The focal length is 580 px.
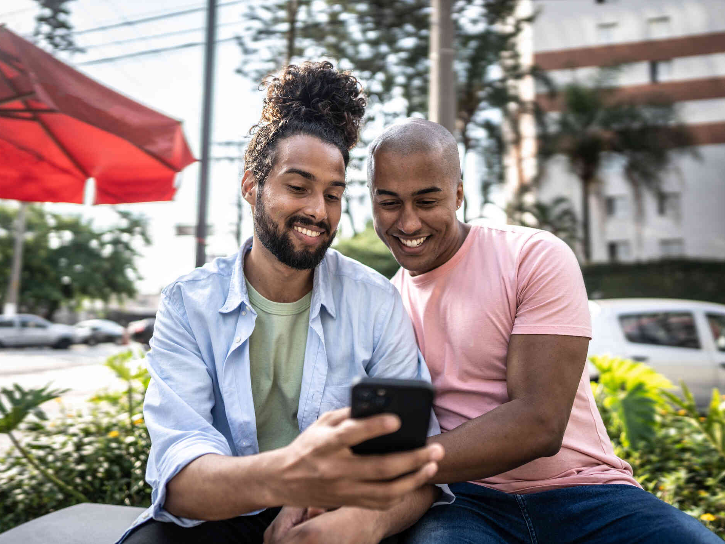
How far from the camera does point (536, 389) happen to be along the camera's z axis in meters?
1.88

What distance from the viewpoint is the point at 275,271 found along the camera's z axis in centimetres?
215

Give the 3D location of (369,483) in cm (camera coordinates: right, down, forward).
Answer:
(1, 43, 118)

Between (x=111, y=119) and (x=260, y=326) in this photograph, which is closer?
(x=260, y=326)

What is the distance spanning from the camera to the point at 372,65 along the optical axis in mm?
7286

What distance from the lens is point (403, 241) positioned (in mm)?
2310

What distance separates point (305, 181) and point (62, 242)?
4116 cm

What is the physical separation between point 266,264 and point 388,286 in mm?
468

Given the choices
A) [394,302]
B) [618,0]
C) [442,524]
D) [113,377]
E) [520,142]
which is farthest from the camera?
[618,0]

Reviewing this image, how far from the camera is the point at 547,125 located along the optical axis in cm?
2482

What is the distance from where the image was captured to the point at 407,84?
31.1 feet

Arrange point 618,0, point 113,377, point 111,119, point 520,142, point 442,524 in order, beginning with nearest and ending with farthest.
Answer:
point 442,524
point 111,119
point 113,377
point 520,142
point 618,0

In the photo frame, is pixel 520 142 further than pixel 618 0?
No

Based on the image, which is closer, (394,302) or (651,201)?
(394,302)

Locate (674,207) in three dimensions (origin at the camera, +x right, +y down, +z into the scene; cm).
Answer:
(1418, -291, 2641)

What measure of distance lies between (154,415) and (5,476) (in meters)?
2.52

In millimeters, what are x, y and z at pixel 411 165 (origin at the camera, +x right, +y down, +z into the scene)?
(189, -410, 2226)

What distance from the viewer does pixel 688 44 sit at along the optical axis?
26.6 metres

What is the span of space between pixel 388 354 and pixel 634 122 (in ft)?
86.9

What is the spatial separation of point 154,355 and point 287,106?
1.03 m

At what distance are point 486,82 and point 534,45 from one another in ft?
39.4

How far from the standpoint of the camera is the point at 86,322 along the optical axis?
3239 centimetres

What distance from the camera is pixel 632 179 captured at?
1008 inches
